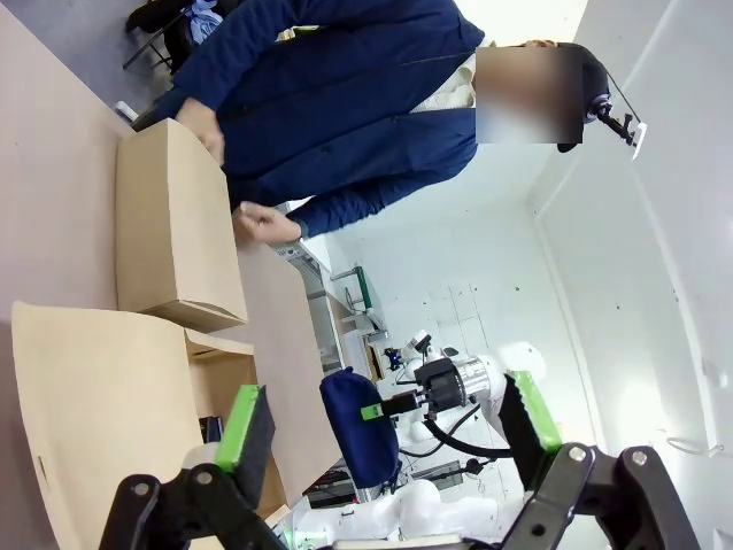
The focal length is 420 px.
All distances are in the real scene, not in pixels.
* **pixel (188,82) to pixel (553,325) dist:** 332 cm
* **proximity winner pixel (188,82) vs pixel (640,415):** pixel (188,82)
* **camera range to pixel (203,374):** 55 cm
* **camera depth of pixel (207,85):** 57 cm
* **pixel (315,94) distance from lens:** 67 cm
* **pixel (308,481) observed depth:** 82 cm
